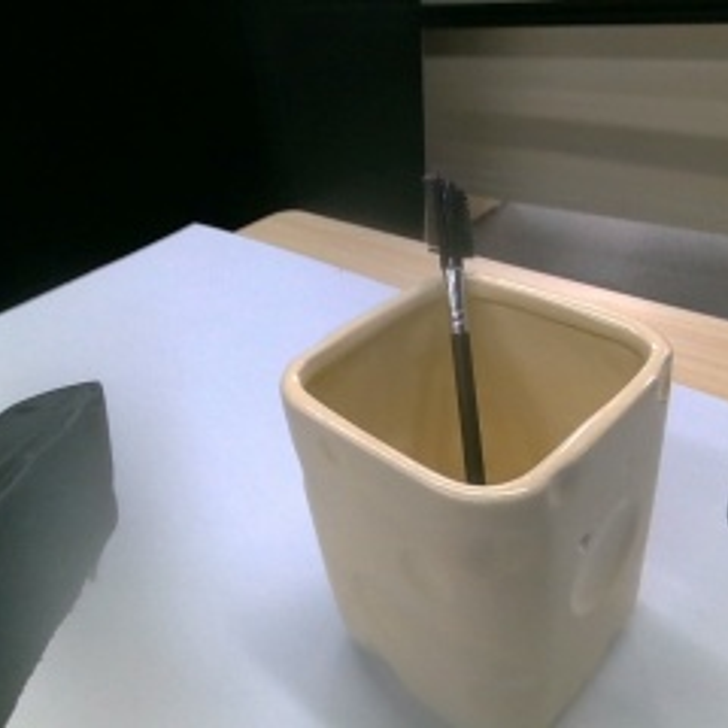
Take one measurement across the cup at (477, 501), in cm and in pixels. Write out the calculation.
Real size ~ 9.7 cm
Opposite edges: (304, 472), (648, 530)
Apparent size = sqrt((648 - 304)**2 + (530 - 472)**2) = 349 px
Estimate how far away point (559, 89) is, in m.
1.397
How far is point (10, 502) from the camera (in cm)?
6.7
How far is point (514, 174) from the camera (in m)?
1.581
